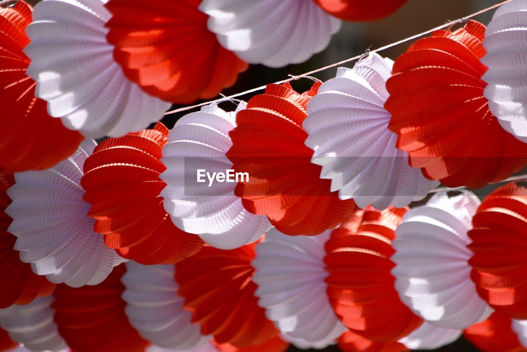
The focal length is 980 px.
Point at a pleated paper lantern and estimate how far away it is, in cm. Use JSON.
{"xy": [361, 139], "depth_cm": 152.1}
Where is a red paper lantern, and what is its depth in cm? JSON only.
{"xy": [283, 165], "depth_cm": 153.6}
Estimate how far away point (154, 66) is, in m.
1.397
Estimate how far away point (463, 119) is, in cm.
147.0
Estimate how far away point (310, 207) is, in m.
1.562
